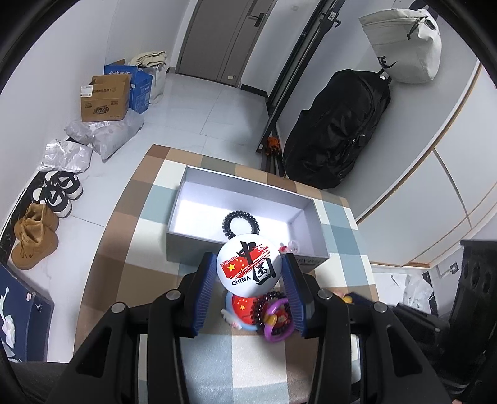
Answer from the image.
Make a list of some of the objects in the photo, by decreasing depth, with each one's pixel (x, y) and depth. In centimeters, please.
- blue box: [141, 81], 81.5 cm
- clear plastic bag: [106, 137], 66.7 cm
- black bag: [326, 140], 47.2 cm
- white box: [204, 198], 25.3 cm
- black coiled hair tie: [227, 230], 24.8 cm
- round red badge: [242, 307], 18.8 cm
- black coiled hair tie: [257, 314], 18.0 cm
- purple hair tie: [268, 329], 16.5 cm

